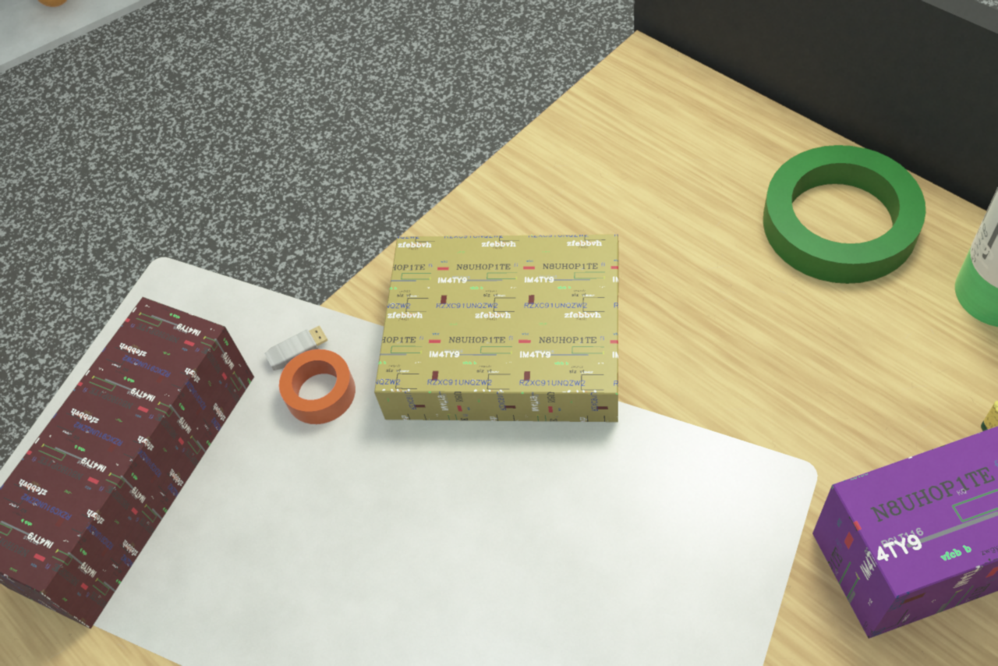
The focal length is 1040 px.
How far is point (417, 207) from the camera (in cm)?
174.2
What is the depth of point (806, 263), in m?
0.744
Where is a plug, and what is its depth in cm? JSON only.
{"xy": [295, 347], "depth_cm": 75.3}
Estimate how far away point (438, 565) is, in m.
0.661
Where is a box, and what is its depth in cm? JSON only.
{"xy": [501, 329], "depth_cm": 70.6}
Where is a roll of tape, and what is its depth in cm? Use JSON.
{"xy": [308, 370], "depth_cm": 74.0}
